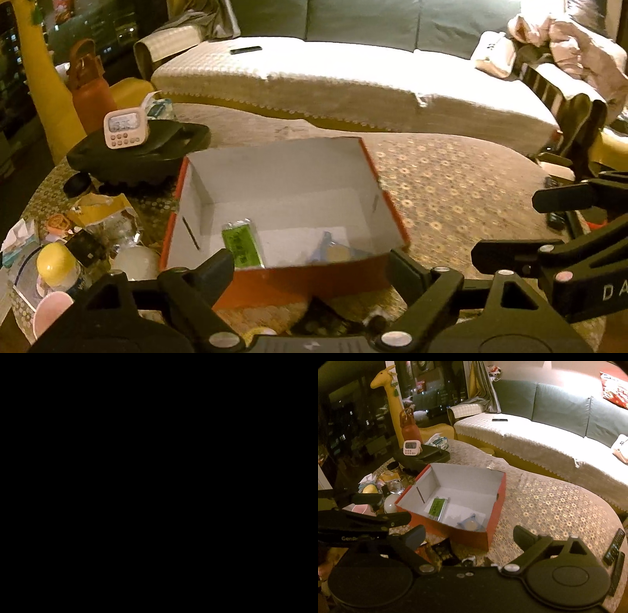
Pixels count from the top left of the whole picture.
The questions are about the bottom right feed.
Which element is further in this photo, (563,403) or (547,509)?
(563,403)

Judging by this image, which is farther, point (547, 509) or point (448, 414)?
point (448, 414)

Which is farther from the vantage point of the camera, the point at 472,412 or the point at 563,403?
the point at 472,412

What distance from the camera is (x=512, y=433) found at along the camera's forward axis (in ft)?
3.55

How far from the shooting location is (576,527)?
0.36 metres

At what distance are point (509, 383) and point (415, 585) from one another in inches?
76.41

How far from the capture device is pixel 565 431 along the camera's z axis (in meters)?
1.13

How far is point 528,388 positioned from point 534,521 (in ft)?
5.17

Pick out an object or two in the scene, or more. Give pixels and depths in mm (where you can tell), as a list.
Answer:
- blue-wrapped round snack (470, 525): 404 mm
- green snack bar (437, 506): 469 mm
- orange cardboard box (498, 504)
- white timer (411, 446): 532 mm

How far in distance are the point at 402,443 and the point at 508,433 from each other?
3.123 feet

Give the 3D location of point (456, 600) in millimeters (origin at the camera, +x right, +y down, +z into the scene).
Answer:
(-5, 37, 39)

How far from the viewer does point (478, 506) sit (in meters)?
0.48

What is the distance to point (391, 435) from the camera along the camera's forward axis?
2.16m

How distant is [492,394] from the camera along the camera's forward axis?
1.44 m

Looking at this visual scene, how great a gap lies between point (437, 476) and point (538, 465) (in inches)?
32.38

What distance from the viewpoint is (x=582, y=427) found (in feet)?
3.26

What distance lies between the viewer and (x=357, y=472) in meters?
2.03

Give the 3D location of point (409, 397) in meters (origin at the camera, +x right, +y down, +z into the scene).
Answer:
(-1.638, -2.586, 3.015)
